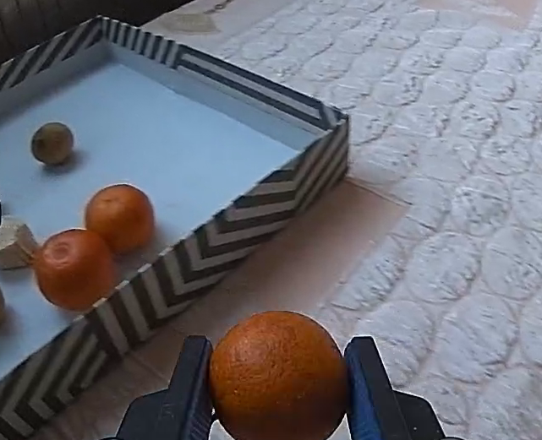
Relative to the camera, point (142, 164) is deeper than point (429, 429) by 191 mm.
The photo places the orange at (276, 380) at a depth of 100 mm.
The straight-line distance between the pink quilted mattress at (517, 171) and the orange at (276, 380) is 213 mm.
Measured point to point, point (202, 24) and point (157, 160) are 181 mm apart.
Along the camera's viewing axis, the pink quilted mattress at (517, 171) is 257 mm out.
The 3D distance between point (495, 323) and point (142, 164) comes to 193 mm.
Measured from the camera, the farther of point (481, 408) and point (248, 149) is point (248, 149).
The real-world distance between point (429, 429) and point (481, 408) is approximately 102 mm.
